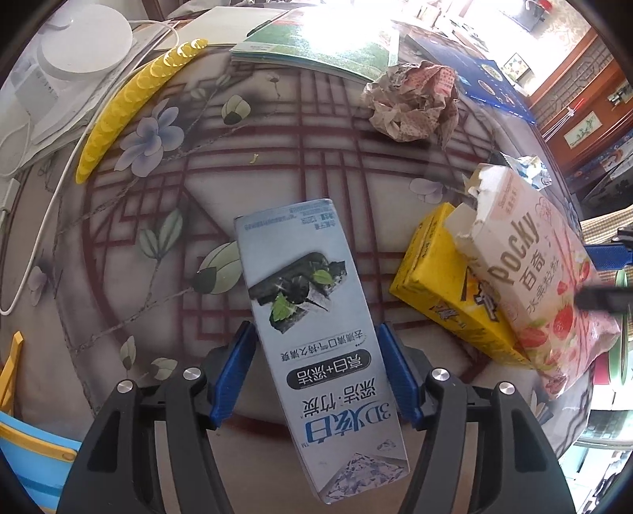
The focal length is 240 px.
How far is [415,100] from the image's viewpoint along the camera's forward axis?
141 millimetres

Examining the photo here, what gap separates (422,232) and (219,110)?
0.607 feet

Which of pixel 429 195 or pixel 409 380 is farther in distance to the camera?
pixel 429 195

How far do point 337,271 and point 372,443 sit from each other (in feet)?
0.257

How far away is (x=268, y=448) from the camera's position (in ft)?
0.368

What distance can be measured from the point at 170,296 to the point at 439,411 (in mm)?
144

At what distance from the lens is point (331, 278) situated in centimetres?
10.2

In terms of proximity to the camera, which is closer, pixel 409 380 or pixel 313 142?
pixel 409 380

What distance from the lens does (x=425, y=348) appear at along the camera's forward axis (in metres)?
0.139

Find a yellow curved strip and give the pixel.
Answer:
(131, 102)

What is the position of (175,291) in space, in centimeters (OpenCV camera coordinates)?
(-8.4, 1.5, 12.7)

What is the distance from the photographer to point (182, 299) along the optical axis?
0.126m

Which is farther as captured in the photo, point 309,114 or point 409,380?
point 309,114

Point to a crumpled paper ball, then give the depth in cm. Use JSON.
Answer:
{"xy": [415, 102], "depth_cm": 14.2}

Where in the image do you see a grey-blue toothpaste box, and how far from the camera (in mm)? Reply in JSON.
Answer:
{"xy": [312, 316], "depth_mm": 97}

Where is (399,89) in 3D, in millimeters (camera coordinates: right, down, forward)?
(63, -135, 141)

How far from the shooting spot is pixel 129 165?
141mm

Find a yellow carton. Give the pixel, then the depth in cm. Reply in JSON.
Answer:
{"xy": [447, 293], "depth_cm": 10.7}

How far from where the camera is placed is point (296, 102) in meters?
0.173

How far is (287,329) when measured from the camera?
9.5 cm

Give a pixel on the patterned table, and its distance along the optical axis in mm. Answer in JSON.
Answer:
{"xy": [301, 138], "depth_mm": 163}

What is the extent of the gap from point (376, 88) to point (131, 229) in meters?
0.215
